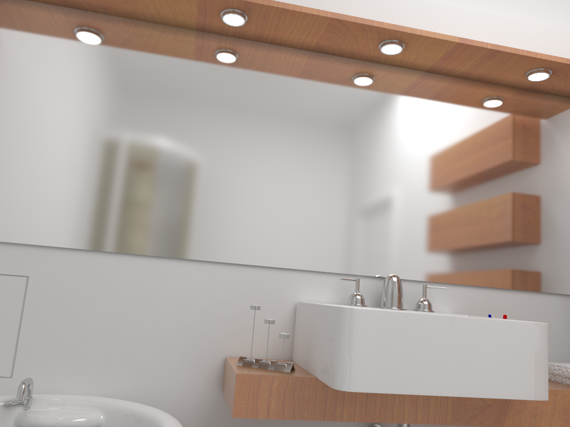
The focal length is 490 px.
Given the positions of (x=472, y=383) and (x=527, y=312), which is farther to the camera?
(x=527, y=312)

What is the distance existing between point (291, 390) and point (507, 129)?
1470mm

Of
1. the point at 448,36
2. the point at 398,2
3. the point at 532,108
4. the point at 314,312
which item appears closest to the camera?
the point at 314,312

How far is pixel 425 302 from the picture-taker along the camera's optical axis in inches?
73.1

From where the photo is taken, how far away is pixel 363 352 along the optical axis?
4.32ft

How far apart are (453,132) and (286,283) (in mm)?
962

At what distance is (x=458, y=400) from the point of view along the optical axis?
155 centimetres

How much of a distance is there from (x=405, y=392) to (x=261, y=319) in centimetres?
65

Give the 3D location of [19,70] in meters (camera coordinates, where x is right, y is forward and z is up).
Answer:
(-0.95, 1.76, 0.51)

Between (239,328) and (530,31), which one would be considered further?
(530,31)

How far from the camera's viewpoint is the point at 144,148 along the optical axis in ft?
5.94

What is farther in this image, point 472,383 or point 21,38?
point 21,38

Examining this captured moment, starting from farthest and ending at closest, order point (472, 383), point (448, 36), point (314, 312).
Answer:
1. point (448, 36)
2. point (314, 312)
3. point (472, 383)

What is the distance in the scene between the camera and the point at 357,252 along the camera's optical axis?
1.92 m

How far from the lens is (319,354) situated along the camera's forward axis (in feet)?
4.85

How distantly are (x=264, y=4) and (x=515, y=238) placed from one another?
4.52 ft

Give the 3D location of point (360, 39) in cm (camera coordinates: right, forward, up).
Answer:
(29, 189, 66)

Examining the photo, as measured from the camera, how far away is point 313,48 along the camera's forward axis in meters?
1.98

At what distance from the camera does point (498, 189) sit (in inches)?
82.3

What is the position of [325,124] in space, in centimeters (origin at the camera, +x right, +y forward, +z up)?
(16, 197, 36)

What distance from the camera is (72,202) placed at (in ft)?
5.69

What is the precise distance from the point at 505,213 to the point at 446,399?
90cm

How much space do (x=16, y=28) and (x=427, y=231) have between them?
172 centimetres
